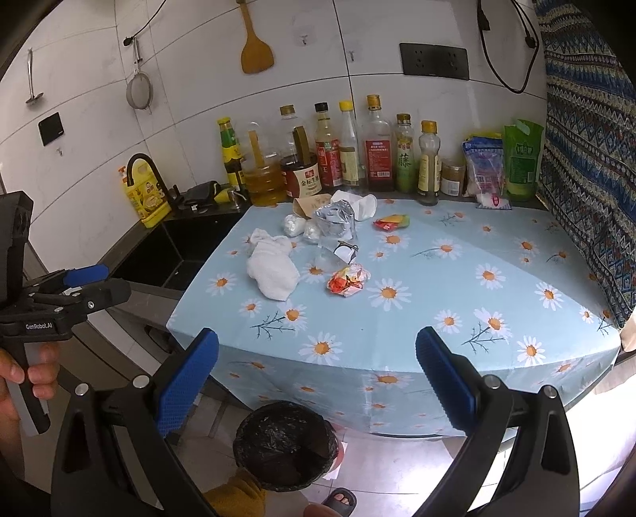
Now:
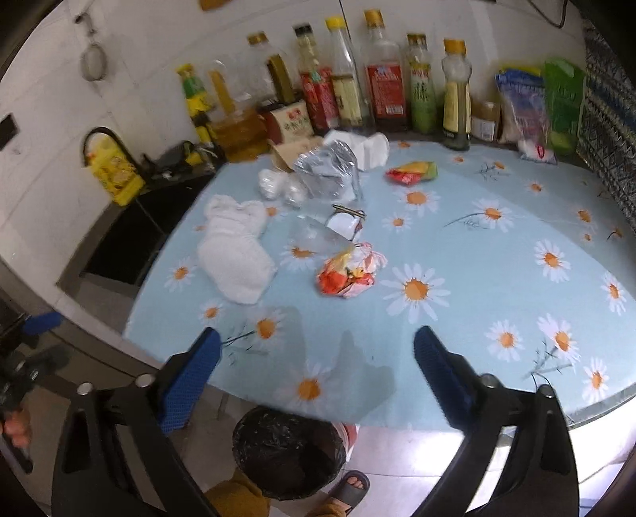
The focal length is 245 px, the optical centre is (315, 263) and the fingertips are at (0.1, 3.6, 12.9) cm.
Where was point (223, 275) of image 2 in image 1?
[266, 280]
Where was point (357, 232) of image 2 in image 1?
[352, 259]
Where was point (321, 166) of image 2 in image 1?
[332, 216]
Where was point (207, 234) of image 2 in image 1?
[253, 253]
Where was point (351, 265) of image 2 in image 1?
[349, 275]
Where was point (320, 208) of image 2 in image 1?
[330, 242]
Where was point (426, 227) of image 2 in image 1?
[398, 257]
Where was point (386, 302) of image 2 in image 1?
[370, 299]
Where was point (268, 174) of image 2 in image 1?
[292, 218]
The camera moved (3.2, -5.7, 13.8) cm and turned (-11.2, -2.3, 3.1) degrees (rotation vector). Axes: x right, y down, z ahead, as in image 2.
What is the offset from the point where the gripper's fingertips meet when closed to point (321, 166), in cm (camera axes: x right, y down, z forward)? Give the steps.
Same point in image 1: (332, 216)
Lens distortion: small
With the camera's turn undone = (332, 216) rotated by (11.2, 2.3, -3.1) degrees = (339, 162)
Parallax in x = 339 - 321 = 18 px
Pixels from centre = 339 - 315 = 24 px
Depth = (focal length × move right - pixels from centre × move ahead) / parallax = (245 × 3.2 - 24 × 13.8) / 18 = (784 - 331.2) / 18 = 452.8 / 18 = 25.2 cm
Right of the camera ≈ 0.7 cm
Down from the camera ≈ -10.6 cm
Offset = (right, down, depth) - fingertips = (0.7, -10.6, 25.2) - (0.1, 3.6, 12.9) = (0.6, -14.2, 12.3) cm
Between the fingers? no
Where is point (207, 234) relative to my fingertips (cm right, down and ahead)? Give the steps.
Same point in image 1: (253, 253)
Lens distortion: too large to triangulate
Depth by eye ≈ 24.2 cm
Right of the camera ≈ -11.5 cm
Down from the camera ≈ -3.1 cm
Offset = (right, down, depth) - fingertips = (-11.5, -3.1, 24.2) - (0.1, 3.6, 12.9) = (-11.6, -6.7, 11.3) cm
Between the fingers? no
